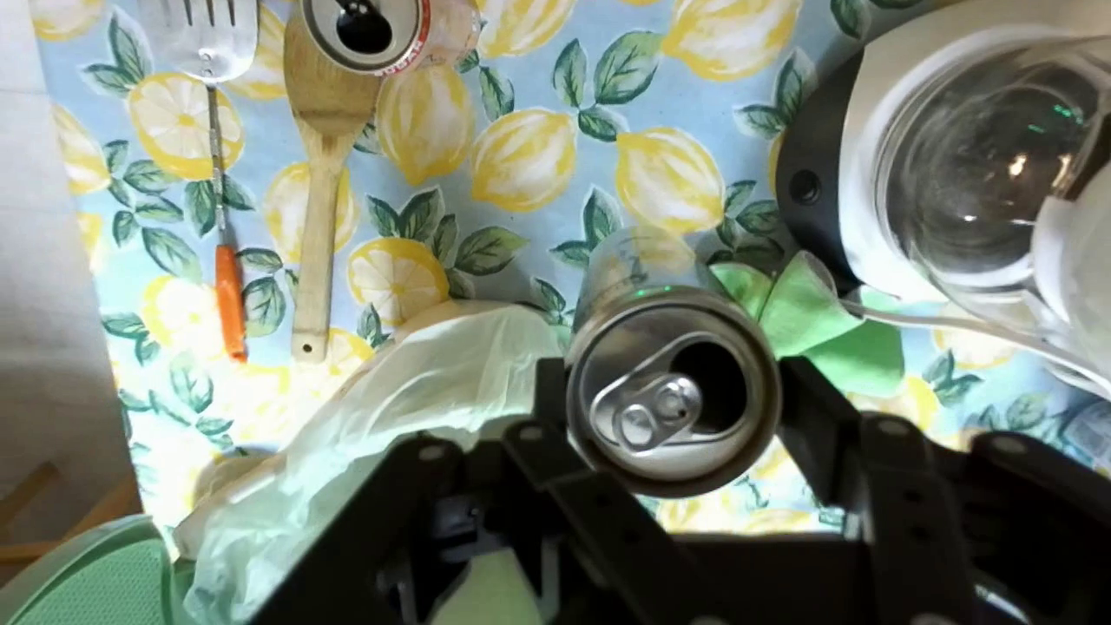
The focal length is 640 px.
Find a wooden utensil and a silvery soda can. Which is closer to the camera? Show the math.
Wooden utensil: pixel (333, 94), depth ≈ 43.5 cm
Silvery soda can: pixel (673, 384), depth ≈ 15.6 cm
Comparison: 15.6 < 43.5
Closer: silvery soda can
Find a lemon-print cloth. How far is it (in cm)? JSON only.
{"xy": [600, 127], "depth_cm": 44.5}
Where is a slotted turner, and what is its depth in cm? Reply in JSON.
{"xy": [202, 31], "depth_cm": 41.8}
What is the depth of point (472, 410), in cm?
29.2
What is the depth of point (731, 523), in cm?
57.1
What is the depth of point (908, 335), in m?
0.486
